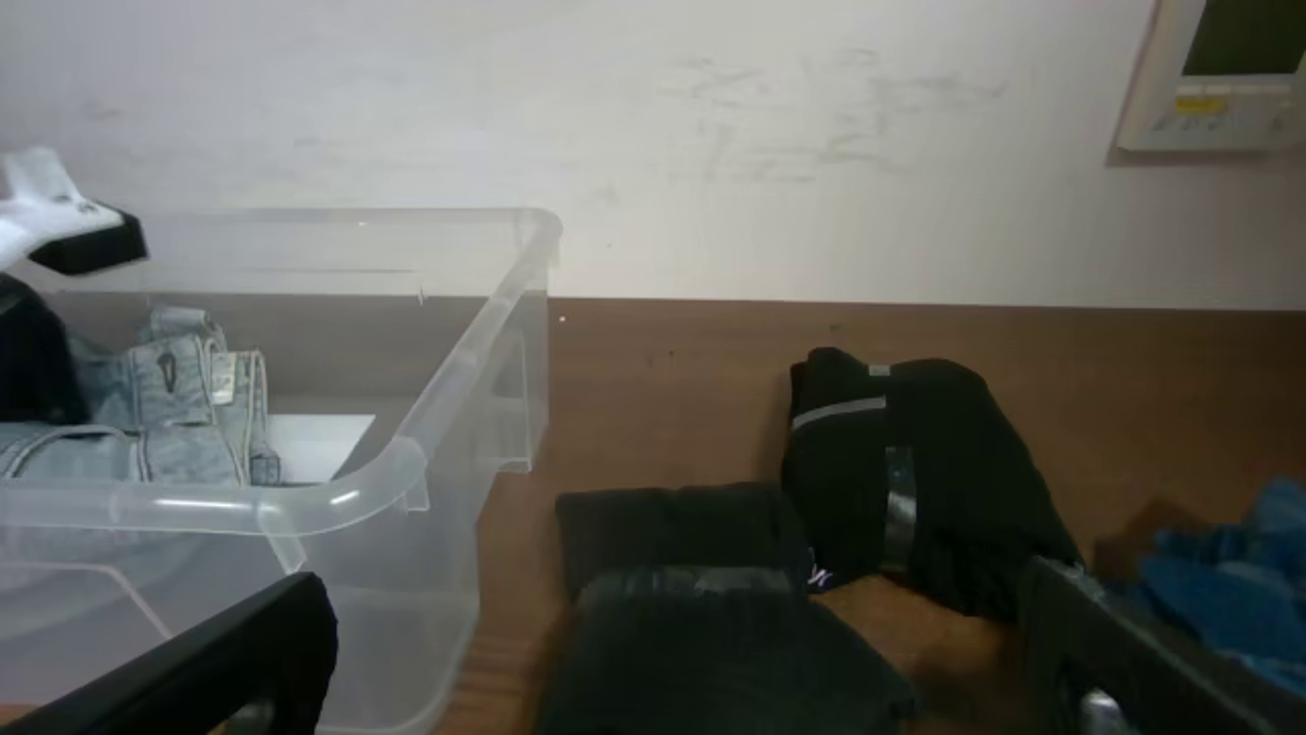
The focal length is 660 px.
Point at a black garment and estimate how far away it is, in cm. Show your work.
Position in the image: (986, 523)
Endpoints: (785, 472), (1047, 496)
Size in pixels = √((1047 - 785)² + (496 - 472)²) = 263 px
Real size ≈ 12.2 cm
Depth = focal length · real size / size in pixels = 660 · 12.2 / 263 = 30.6 cm
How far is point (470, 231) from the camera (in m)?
0.405
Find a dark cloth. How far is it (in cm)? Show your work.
Position in the image: (696, 527)
Endpoints: (563, 545), (802, 534)
Size in pixels = √((802 - 563)² + (545 - 534)²) = 239 px
Real size ≈ 11.0 cm
Depth = focal length · real size / size in pixels = 660 · 11.0 / 239 = 30.4 cm
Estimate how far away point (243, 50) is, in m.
0.549
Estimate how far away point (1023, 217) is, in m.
0.565
